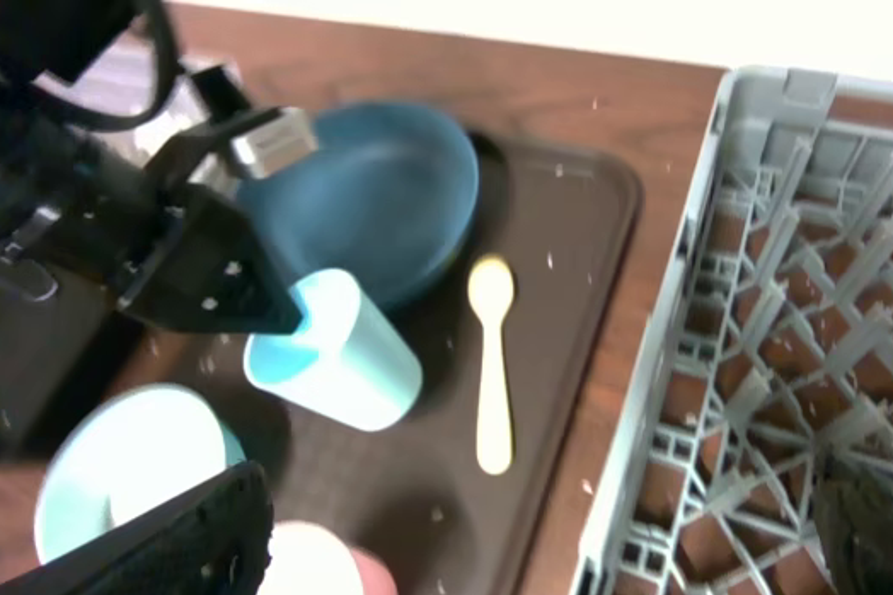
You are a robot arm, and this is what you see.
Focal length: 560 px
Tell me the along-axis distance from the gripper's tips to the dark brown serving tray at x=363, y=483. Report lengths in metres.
0.210
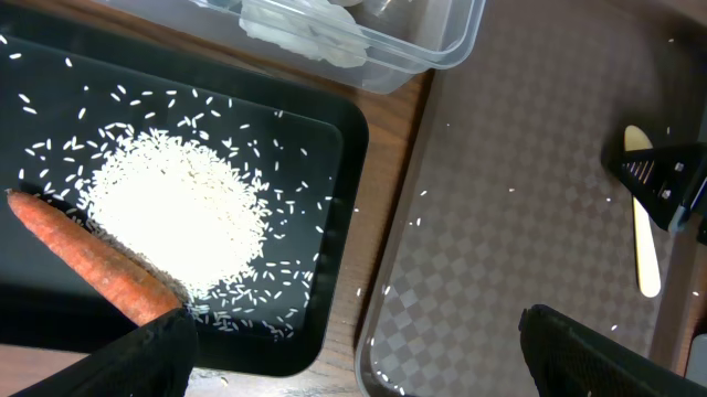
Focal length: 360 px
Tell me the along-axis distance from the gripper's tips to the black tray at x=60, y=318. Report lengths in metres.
0.104
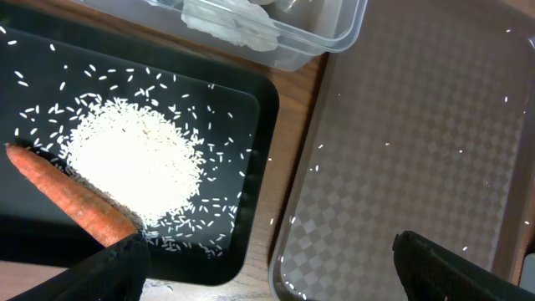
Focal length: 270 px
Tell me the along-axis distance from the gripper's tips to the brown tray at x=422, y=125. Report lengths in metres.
0.229
